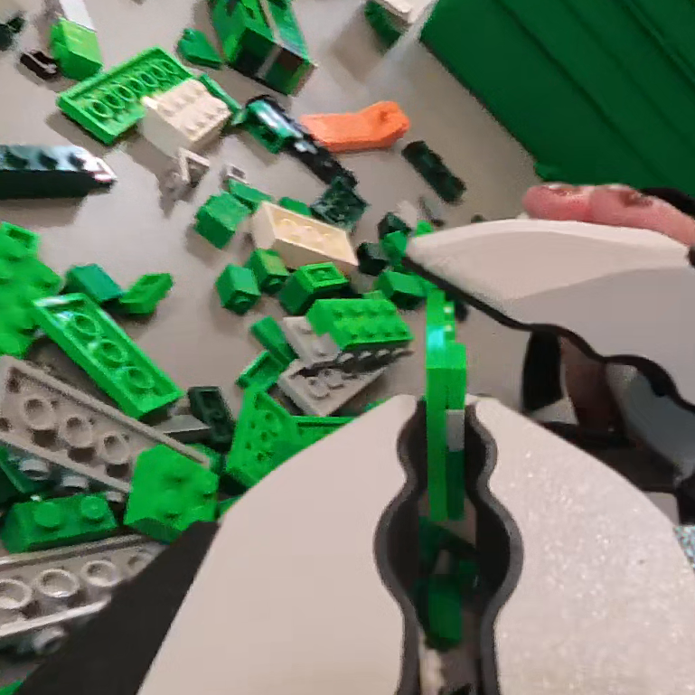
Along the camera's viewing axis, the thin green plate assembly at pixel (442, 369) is 118 mm out.
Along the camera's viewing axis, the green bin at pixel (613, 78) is 459 mm out.
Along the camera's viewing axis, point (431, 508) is 134 mm out.
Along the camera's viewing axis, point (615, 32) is 447 mm out.
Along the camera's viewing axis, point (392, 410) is 121 mm out.
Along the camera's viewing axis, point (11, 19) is 233 mm out.
